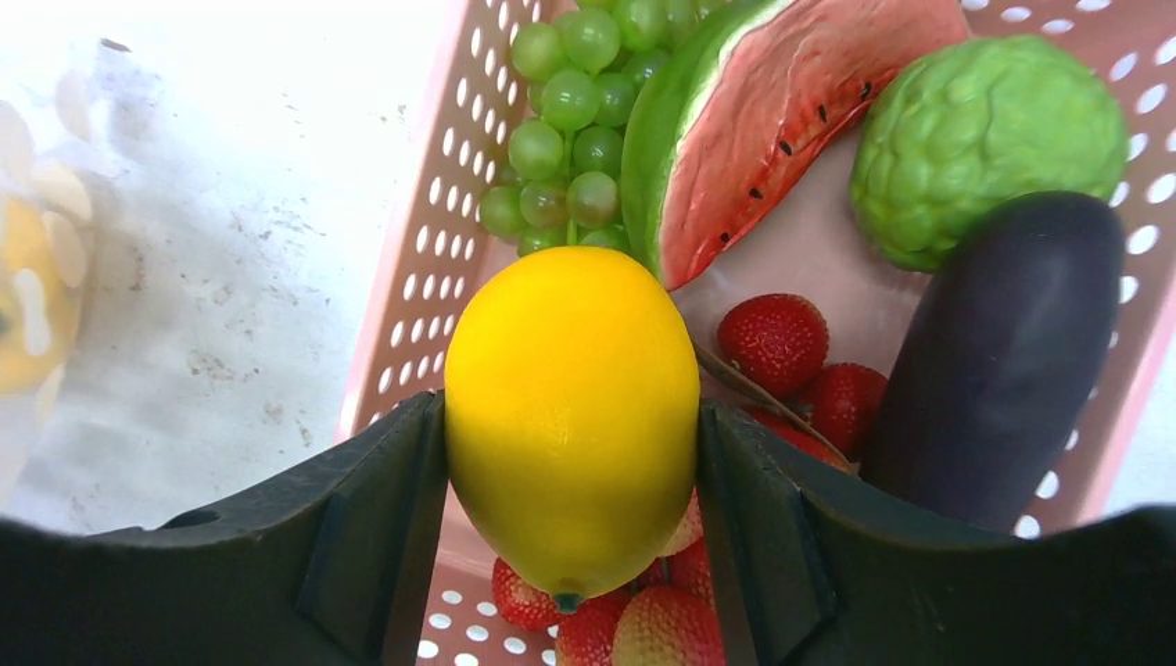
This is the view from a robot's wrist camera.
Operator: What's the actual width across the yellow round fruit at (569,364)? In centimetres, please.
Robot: approximately 5.3 centimetres
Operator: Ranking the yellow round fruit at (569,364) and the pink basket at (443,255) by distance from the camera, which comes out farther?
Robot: the pink basket
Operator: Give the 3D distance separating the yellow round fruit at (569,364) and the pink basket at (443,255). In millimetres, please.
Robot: approximately 95 millimetres
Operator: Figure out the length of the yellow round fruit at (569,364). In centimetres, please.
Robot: approximately 8.0 centimetres
